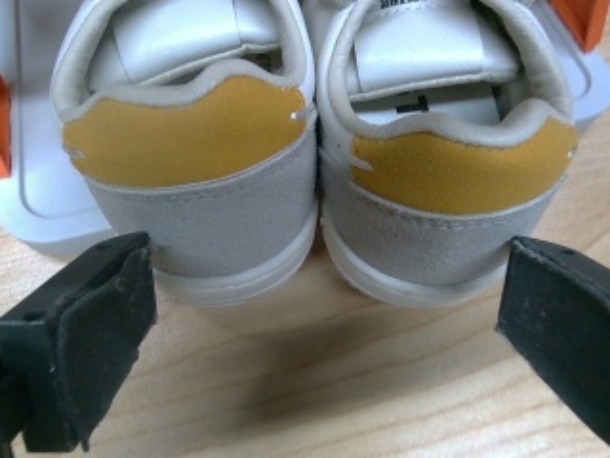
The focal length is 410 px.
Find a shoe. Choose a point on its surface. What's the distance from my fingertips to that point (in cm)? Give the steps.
Where the fingertips would meet: pixel (325, 253), depth ≈ 11.2 cm
Shoe: pixel (235, 157), depth ≈ 7.6 cm
Ahead = object depth − fingertip depth = 7.6 − 11.2 = -3.6 cm
Right of the fingertips ≈ -2.0 cm
Down from the fingertips ≈ -2.0 cm
Straight-line distance = √(ahead² + right² + down²) = √((-3.6)² + (-2.0)² + (-2.0)²) = 4.6 cm
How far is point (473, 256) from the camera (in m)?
0.091
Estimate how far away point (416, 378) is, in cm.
13.2
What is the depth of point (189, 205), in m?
0.081
